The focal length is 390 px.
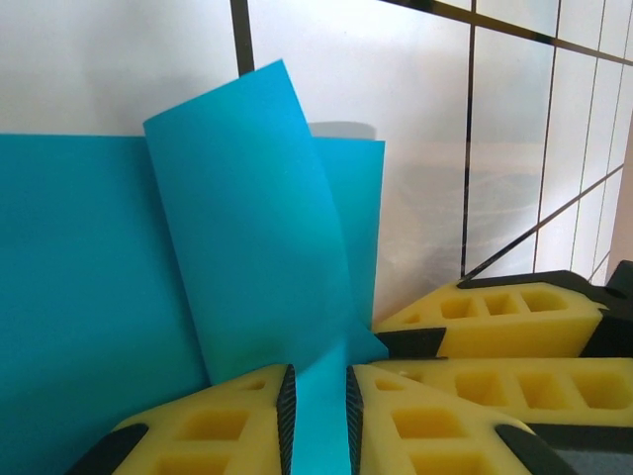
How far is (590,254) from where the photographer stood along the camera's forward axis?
0.371 metres

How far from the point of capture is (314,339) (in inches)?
3.79

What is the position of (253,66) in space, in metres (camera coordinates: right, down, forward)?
(-0.012, -0.034, 0.077)

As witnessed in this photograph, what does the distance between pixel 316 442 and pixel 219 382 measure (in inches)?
1.60

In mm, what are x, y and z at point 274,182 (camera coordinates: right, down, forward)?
(-8, -12, 79)

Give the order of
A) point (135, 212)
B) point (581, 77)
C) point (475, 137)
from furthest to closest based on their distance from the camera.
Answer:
point (581, 77) > point (475, 137) > point (135, 212)

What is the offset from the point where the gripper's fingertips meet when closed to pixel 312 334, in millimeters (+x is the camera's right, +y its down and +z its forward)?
(-2, -11, 1)

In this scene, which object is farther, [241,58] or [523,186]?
[523,186]

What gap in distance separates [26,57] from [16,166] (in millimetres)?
15

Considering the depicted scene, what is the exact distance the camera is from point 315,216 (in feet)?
0.290

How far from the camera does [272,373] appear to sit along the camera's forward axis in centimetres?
8.3

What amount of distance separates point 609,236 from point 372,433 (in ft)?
1.601

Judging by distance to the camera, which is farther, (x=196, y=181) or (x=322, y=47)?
(x=322, y=47)

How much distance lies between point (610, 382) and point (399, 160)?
0.248ft

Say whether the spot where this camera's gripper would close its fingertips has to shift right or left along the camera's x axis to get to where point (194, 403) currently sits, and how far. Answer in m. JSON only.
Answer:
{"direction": "left", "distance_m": 0.023}

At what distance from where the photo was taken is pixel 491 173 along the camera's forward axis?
6.65 inches

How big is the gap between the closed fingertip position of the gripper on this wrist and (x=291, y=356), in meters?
0.010

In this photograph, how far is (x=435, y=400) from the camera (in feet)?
0.232

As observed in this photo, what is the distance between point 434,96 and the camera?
12.7 cm

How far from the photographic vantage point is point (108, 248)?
6.2 cm

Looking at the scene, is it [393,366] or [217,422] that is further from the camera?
[393,366]

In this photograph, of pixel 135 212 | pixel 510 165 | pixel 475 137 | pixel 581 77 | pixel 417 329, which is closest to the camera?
pixel 135 212

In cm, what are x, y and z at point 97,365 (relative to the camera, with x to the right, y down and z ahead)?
(-3.6, 2.1, 6.4)

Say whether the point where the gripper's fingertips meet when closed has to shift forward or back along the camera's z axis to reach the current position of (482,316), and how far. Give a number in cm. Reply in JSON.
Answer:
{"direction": "forward", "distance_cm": 1.8}

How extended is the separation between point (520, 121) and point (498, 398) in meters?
0.146

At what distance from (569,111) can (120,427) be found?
28.3 cm

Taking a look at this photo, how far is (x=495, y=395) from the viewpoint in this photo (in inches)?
3.52
